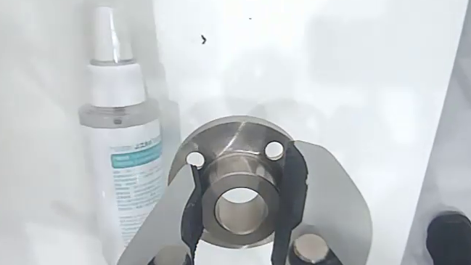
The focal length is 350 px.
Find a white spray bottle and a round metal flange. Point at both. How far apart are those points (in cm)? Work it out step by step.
White spray bottle: pixel (124, 144), depth ≈ 16.9 cm
Round metal flange: pixel (236, 141), depth ≈ 12.0 cm
Difference across the image ≈ 5.5 cm
Depth difference = 16.9 - 12.0 = 4.9 cm
Total distance = √(difference across the image² + depth difference²) = √(5.5² + 4.9²) = 7.4 cm
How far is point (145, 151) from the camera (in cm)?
17.5
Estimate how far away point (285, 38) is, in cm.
16.5
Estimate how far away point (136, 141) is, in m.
0.171
